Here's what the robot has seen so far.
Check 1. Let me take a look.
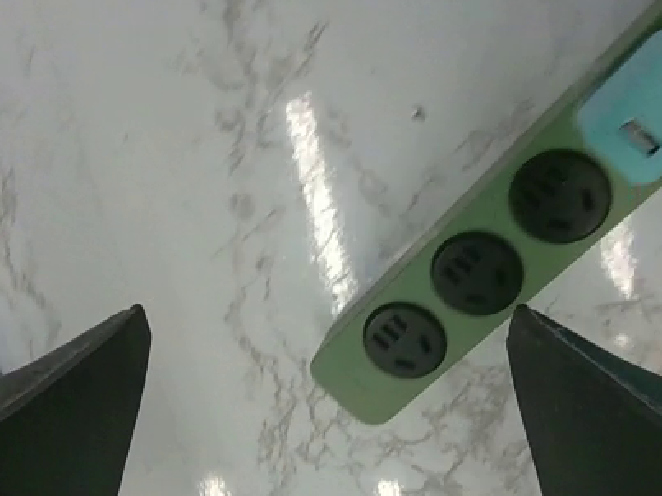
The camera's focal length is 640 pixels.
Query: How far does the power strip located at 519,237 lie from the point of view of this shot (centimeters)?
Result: 25.1 centimetres
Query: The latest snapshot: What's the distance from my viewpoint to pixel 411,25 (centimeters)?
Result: 26.2 centimetres
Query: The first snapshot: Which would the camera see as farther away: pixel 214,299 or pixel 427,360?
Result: pixel 214,299
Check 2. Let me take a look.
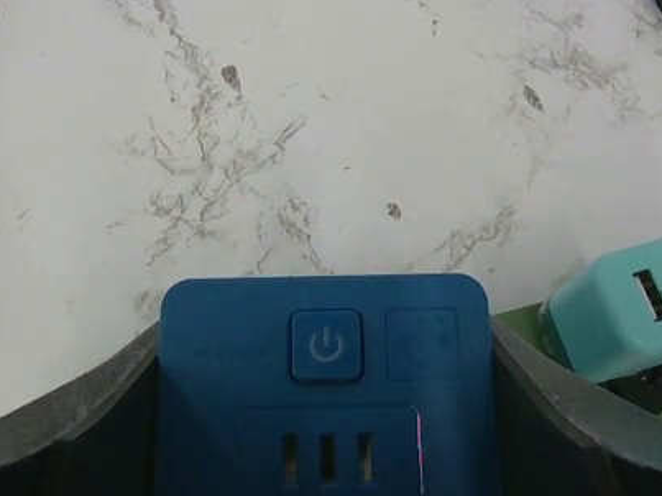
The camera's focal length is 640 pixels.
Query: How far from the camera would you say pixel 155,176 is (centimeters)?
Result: 25.7 centimetres
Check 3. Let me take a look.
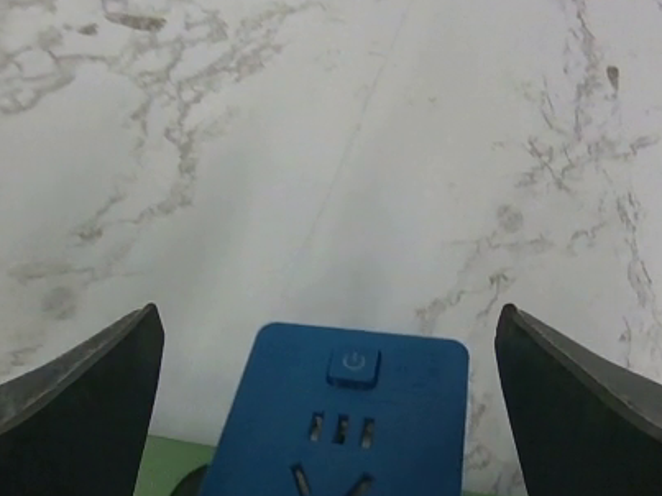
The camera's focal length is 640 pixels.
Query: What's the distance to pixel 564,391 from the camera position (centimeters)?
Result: 10.6 centimetres
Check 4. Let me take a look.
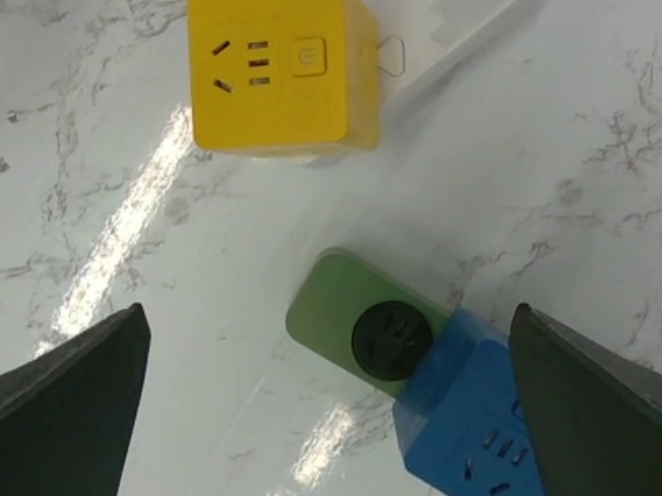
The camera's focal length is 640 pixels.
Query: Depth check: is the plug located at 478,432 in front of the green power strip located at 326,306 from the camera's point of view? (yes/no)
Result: yes
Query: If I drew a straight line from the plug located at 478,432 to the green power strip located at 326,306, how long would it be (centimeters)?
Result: 9.2 centimetres
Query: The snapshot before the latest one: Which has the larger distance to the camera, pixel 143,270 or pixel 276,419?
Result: pixel 143,270
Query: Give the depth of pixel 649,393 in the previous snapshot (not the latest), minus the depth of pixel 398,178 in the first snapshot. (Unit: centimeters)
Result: -19.1 centimetres
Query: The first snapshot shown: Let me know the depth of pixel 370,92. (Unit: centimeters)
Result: 27.6 centimetres
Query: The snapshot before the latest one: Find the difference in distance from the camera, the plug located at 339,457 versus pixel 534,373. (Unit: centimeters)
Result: 2.8 centimetres
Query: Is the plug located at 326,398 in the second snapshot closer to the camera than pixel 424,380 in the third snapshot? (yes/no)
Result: yes
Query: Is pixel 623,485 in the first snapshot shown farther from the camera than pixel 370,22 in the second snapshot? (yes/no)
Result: no
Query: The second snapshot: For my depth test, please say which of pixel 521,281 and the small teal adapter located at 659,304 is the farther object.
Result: pixel 521,281
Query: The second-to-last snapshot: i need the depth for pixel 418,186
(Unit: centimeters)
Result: 29.0 centimetres
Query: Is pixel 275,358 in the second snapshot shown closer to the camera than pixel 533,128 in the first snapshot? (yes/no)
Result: yes
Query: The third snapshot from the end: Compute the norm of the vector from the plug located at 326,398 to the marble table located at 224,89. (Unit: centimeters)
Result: 19.5 centimetres
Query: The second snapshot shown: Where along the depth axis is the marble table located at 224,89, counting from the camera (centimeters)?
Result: 27.4 centimetres
